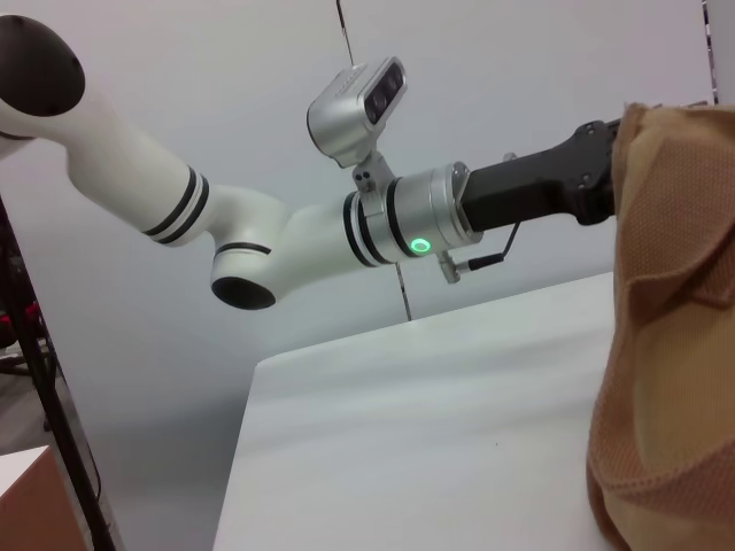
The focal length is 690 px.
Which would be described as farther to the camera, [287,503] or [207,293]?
[207,293]

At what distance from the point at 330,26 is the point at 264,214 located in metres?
0.297

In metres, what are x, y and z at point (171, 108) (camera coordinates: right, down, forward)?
(-0.227, -0.188, 0.780)

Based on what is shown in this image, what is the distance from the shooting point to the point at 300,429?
0.604 metres

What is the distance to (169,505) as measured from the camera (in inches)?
34.40

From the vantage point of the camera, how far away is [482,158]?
2.681ft

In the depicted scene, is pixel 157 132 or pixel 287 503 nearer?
pixel 287 503

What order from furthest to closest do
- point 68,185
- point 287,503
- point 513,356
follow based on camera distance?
point 68,185 > point 513,356 > point 287,503

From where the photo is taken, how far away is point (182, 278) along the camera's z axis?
2.670 feet

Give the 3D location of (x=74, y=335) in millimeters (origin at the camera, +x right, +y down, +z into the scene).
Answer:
(-351, 68, 817)

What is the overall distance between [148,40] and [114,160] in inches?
12.56

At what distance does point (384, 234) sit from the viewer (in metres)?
0.530

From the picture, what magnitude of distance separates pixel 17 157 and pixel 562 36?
2.033 ft

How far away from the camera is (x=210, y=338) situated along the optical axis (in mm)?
832

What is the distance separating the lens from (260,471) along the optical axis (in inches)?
21.55

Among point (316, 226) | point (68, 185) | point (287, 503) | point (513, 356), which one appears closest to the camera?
point (287, 503)

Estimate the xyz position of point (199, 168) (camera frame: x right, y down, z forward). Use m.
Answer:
(-0.201, -0.125, 0.797)

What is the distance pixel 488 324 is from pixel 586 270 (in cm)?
17.2

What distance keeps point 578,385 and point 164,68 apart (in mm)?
546

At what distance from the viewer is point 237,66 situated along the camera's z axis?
2.544 feet

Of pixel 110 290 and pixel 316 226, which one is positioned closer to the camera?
pixel 316 226

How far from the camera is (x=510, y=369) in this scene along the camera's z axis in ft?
2.061

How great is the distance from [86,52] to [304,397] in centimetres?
44.3
